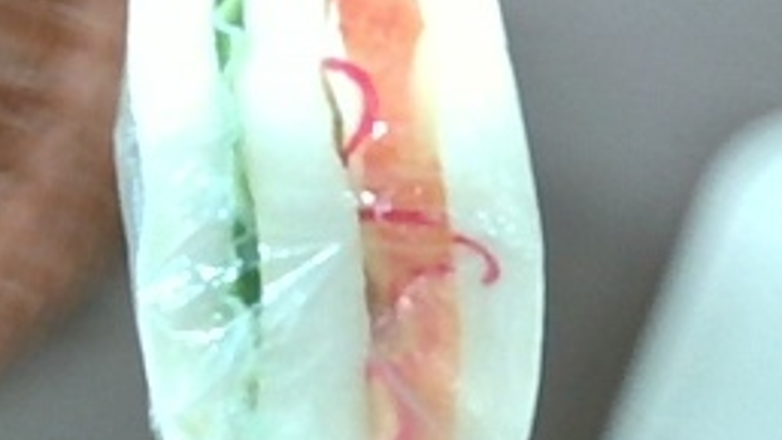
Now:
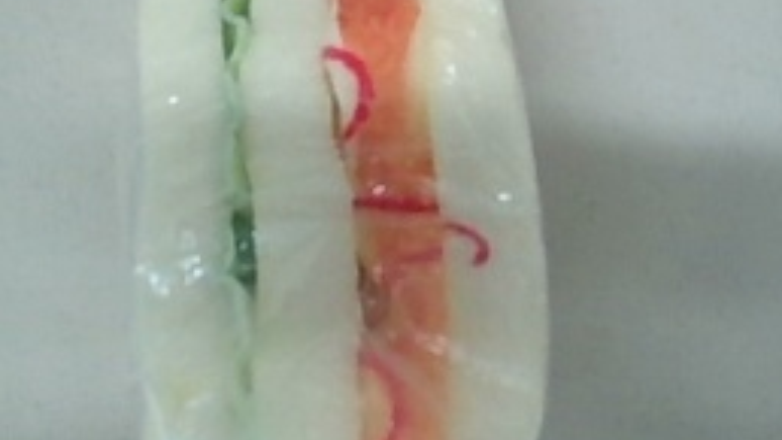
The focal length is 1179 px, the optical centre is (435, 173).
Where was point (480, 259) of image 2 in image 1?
moved
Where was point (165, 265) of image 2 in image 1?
moved
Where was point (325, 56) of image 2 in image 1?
moved
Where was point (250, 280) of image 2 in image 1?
moved
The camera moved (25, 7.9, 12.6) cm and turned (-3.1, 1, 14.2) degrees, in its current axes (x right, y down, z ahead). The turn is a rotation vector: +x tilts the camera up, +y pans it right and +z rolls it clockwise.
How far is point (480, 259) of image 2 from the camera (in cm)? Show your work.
In image 1: it moved, so can't triangulate
Estimated depth ≈ 13.0 cm
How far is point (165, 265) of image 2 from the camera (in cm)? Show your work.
In image 1: it moved, so can't triangulate
Estimated depth ≈ 13.0 cm
